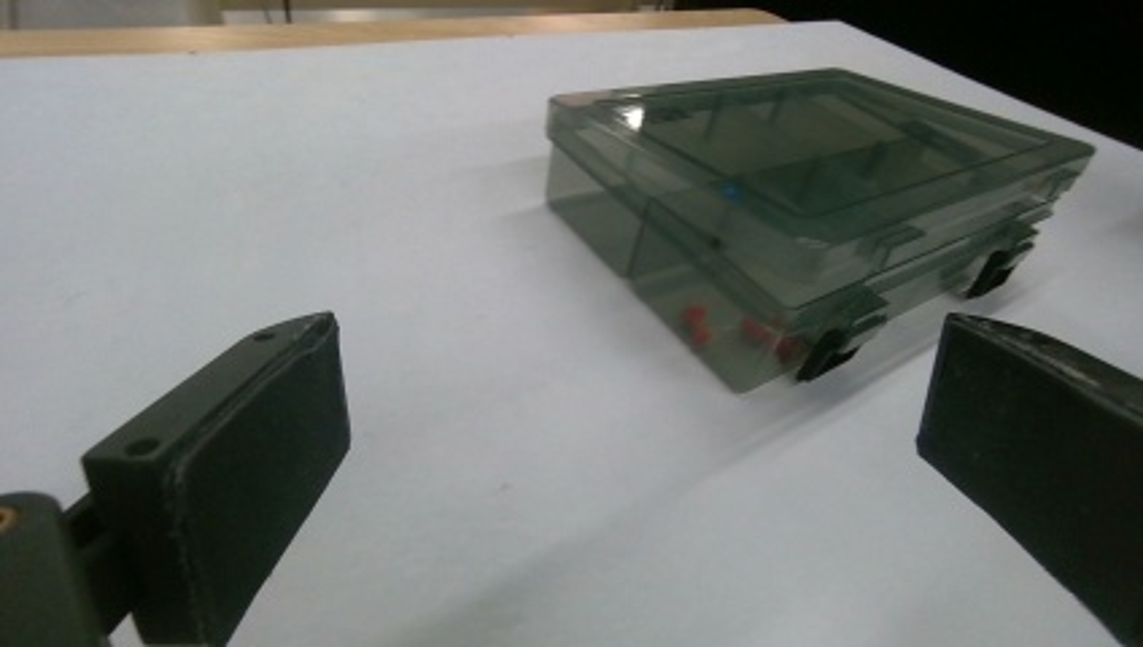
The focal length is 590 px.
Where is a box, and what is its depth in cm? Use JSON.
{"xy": [810, 187], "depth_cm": 24.7}
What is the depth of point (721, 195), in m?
0.181
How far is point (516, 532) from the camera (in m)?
0.151
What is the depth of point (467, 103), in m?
0.326
